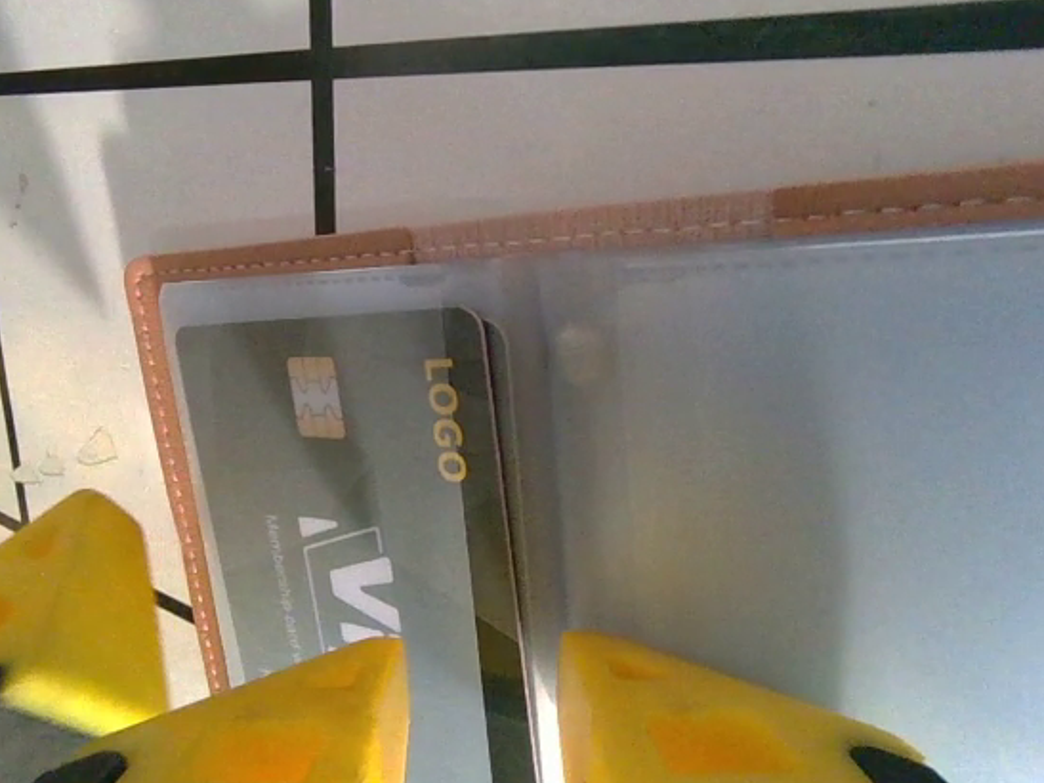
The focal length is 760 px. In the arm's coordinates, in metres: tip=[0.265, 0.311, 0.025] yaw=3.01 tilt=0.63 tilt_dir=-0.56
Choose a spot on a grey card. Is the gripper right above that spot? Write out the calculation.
Grey card: at (331, 503)
Going straight down, the gripper lands at: (505, 651)
Offset right in the image ≈ -0.026 m
Offset up in the image ≈ 0.017 m
Image right, in the arm's axes = (cos(yaw), sin(yaw)) = (cos(3.01), sin(3.01)) = (-0.991, 0.131)
Image up, in the arm's axes = (-sin(yaw), cos(yaw)) = (-0.131, -0.991)
Move = offset right · image right + offset up · image up = -0.026 · (-0.991, 0.131) + 0.017 · (-0.131, -0.991) = (0.024, -0.020) m
Goal = tip + move = (0.265, 0.311) + (0.024, -0.020) = (0.289, 0.291) m
Length of the move = √(0.024² + (-0.020)²) = 0.031 m
Lined up (within 0.02 m)? 0.031 ≥ 0.02, so no
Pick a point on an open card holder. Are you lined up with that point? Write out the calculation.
Open card holder: at (617, 232)
Going straight down, the gripper lands at: (505, 651)
Offset right in the image ≈ 0.012 m
Offset up in the image ≈ 0.053 m
Image right, in the arm's axes = (cos(yaw), sin(yaw)) = (cos(3.01), sin(3.01)) = (-0.991, 0.131)
Image up, in the arm's axes = (-sin(yaw), cos(yaw)) = (-0.131, -0.991)
Move = offset right · image right + offset up · image up = 0.012 · (-0.991, 0.131) + 0.053 · (-0.131, -0.991) = (-0.019, -0.051) m
Goal = tip + move = (0.265, 0.311) + (-0.019, -0.051) = (0.246, 0.260) m
Length of the move = √((-0.019)² + (-0.051)²) = 0.054 m
Lined up (within 0.02 m)? 0.054 ≥ 0.02, so no
